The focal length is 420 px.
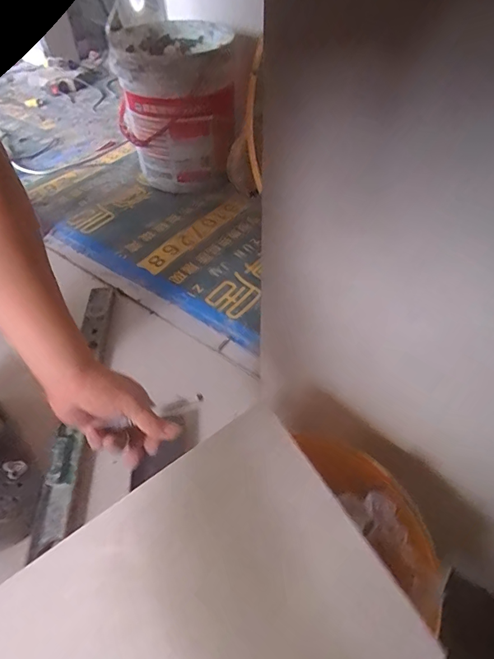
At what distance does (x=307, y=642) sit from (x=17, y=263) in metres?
0.39

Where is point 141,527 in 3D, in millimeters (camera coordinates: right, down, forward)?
(-94, 177, 377)

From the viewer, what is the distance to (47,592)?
0.36m

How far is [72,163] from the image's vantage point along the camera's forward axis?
1361mm

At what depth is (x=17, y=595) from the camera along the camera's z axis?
36.3cm

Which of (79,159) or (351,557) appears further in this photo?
(79,159)

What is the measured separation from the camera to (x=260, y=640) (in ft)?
1.04

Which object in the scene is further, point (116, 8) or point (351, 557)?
point (116, 8)

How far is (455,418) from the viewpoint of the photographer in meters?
0.46

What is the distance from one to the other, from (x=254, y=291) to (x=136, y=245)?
32.7cm

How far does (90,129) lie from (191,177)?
617 millimetres

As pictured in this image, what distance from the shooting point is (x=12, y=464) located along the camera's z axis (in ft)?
2.10

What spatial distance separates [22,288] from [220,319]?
1.674 ft

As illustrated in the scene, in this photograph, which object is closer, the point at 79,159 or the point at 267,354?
the point at 267,354

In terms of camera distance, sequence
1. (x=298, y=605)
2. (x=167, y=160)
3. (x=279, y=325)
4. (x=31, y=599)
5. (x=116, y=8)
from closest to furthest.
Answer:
(x=298, y=605) < (x=31, y=599) < (x=279, y=325) < (x=167, y=160) < (x=116, y=8)

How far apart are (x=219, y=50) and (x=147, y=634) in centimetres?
116.8

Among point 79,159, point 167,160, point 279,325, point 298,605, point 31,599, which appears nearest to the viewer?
point 298,605

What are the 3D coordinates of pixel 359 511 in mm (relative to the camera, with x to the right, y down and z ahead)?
(98, 158, 364)

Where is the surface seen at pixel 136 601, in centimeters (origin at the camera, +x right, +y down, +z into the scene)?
(-9.2, 22.6, 35.0)

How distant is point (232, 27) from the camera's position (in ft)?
3.27

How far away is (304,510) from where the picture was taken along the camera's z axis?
351mm

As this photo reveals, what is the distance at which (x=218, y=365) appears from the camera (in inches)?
31.82

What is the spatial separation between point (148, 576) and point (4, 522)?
1.146ft
